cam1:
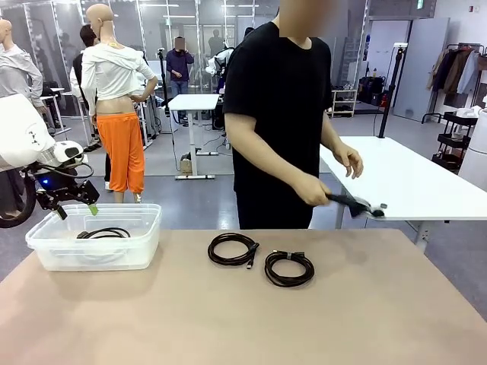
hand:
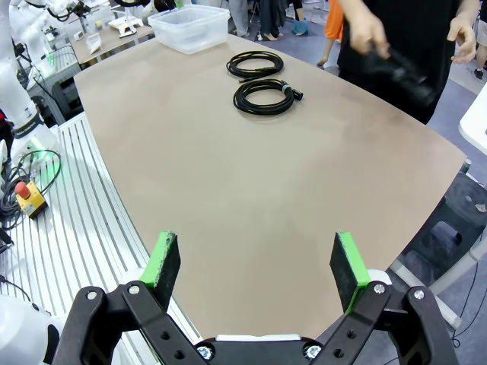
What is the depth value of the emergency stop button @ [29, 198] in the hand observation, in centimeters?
61.1
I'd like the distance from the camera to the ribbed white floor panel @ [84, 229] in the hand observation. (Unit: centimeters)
60.0
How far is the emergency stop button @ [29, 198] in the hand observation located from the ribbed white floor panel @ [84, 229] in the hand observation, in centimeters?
22.3
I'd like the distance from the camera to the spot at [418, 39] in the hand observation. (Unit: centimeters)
51.2
